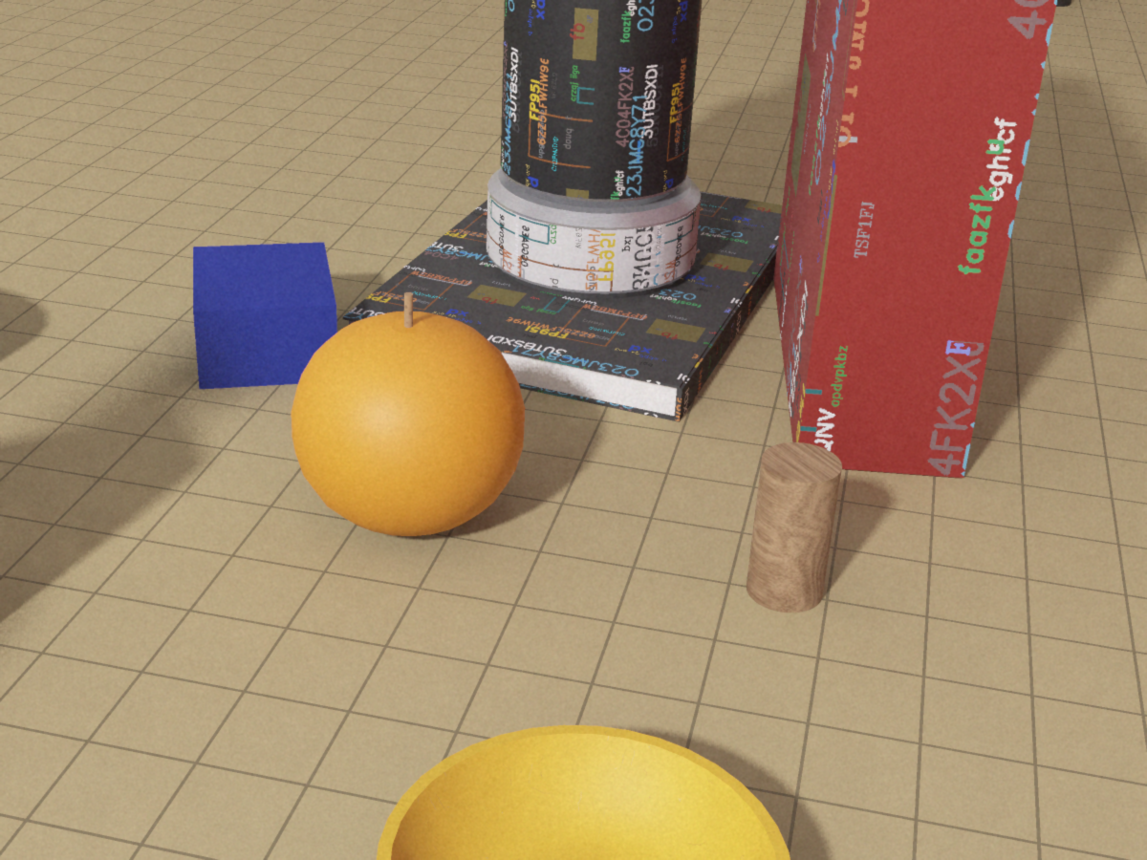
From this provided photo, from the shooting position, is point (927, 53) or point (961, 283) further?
point (961, 283)

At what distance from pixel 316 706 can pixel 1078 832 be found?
0.629ft

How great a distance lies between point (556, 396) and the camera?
0.558 m

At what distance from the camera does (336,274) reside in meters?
0.643

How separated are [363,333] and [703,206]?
0.280 metres

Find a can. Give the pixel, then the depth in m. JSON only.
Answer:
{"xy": [592, 242], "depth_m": 0.584}

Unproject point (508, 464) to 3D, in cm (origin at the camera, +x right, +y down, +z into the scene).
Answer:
(-1.9, 1.0, 45.7)

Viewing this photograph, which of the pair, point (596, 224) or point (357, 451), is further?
point (596, 224)

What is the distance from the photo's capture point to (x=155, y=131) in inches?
31.16

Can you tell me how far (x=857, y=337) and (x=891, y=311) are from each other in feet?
0.044

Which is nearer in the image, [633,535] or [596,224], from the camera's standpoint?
[633,535]

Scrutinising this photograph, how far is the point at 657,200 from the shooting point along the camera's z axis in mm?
598

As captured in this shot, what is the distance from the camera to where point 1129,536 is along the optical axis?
492 mm

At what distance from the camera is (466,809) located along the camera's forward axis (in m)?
0.351

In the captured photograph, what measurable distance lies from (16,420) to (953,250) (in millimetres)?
313

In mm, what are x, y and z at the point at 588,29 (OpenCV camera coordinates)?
(5, -143, 552)

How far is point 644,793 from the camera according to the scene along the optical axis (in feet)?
1.180

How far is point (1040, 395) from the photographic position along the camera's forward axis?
0.576 meters
